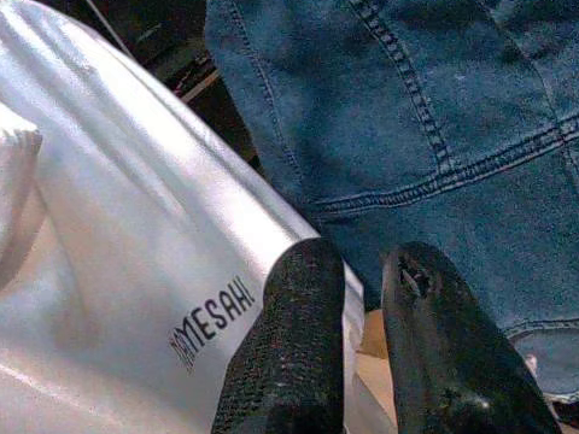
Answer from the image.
What is the distance between the camera and the surface at column 234, row 236?
1. 0.187 metres
2. 0.319 metres
2.

The surface at column 0, row 162: more than 0.1 metres from the lens or not?
1. No
2. Yes
2.

How far away does the surface at column 415, row 232 sit from the point where this was shot?
1. 0.329 metres
2. 0.534 metres
1.

Estimate how far the surface at column 520, row 304 lies from the surface at column 0, row 162 in the physical scene.
1. 1.496 metres
2. 0.300 metres
3. 0.513 metres
4. 0.876 metres
2.

Quick one: how much further out is the surface at column 520, row 304 than the surface at column 157, row 405?
1. 0.059 metres
2. 0.120 metres
3. 0.029 metres
2.

